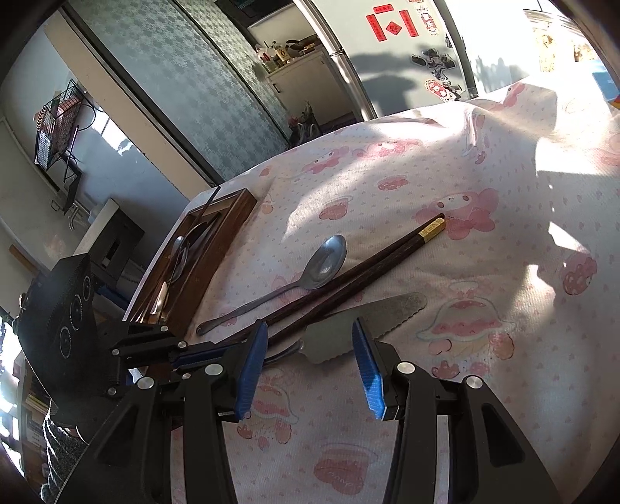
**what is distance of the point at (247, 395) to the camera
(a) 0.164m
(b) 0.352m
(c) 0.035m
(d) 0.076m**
d

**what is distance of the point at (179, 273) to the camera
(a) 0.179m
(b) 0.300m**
b

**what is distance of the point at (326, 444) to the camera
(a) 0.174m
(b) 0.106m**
b

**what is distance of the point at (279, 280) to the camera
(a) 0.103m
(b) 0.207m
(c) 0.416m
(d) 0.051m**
b

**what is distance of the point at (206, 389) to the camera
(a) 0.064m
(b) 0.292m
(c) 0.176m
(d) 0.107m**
a

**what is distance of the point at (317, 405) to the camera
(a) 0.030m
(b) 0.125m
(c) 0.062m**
b

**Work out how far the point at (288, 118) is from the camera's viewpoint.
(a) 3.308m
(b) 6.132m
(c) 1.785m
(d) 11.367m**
c

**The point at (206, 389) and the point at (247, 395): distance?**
0.018m.

